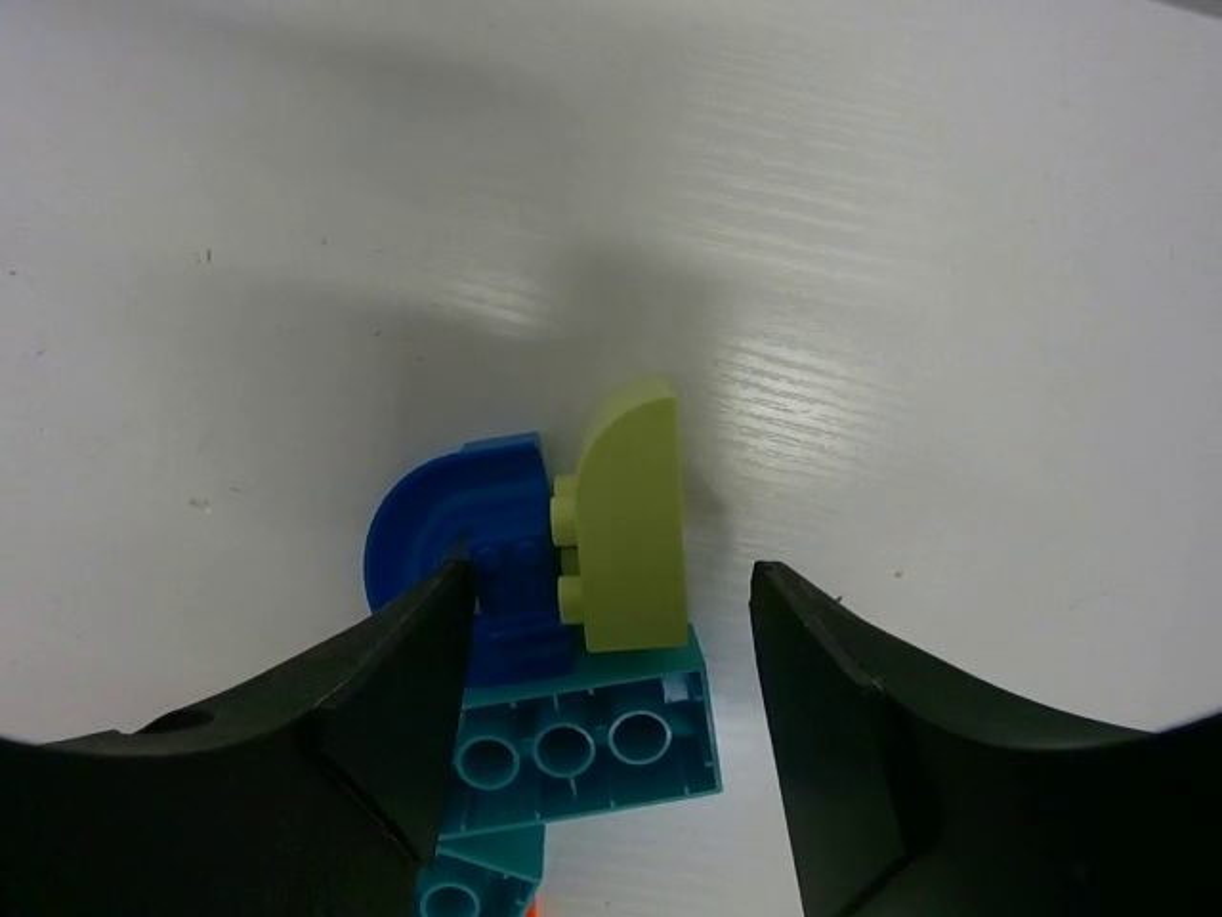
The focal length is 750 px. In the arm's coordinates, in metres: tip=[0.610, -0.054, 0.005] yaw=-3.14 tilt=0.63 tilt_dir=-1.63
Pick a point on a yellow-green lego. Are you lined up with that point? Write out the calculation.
Yellow-green lego: at (617, 511)
Going straight down, the gripper lands at: (610, 577)
Offset right in the picture ≈ 0.001 m
Offset up in the picture ≈ 0.017 m
Picture right, in the arm's axes = (cos(yaw), sin(yaw)) = (cos(-3.14), sin(-3.14)) = (-1.000, -0.002)
Picture up, in the arm's axes = (-sin(yaw), cos(yaw)) = (0.002, -1.000)
Move = offset right × picture right + offset up × picture up = 0.001 × (-1.000, -0.002) + 0.017 × (0.002, -1.000) = (-0.001, -0.017) m
New position = tip + move = (0.610, -0.054) + (-0.001, -0.017) = (0.609, -0.071) m
Length of the move = √((-0.001)² + (-0.017)²) = 0.017 m
Lined up (within 0.02 m)? 0.017 < 0.02, so yes
